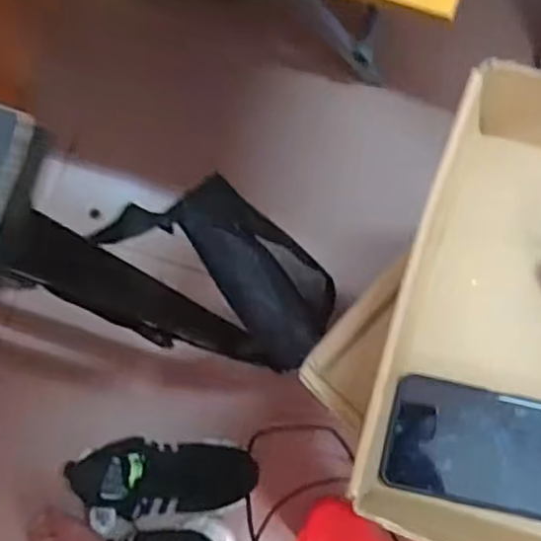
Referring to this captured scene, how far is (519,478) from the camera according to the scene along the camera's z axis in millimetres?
402

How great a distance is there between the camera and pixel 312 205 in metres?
1.00

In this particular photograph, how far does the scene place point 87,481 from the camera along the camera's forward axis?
2.958 ft

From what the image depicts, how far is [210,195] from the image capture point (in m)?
0.68

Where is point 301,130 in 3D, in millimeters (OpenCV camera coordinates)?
(51, -193, 977)

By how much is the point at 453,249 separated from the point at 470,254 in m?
0.01

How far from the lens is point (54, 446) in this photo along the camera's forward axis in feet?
3.10

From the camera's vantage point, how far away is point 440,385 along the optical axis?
0.44 meters

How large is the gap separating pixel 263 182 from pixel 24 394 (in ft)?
1.41

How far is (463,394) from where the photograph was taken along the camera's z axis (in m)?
0.43

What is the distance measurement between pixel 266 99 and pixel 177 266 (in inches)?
16.28

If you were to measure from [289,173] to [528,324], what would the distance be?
0.60 meters

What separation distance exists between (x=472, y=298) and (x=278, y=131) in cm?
58.9

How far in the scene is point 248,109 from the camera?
97.9cm

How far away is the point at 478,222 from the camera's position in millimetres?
452

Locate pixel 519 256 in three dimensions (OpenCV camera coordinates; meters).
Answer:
(0.175, -0.010, 0.449)

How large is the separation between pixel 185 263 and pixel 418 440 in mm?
301

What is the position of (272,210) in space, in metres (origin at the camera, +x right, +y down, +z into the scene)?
(0.010, -0.084, 1.016)
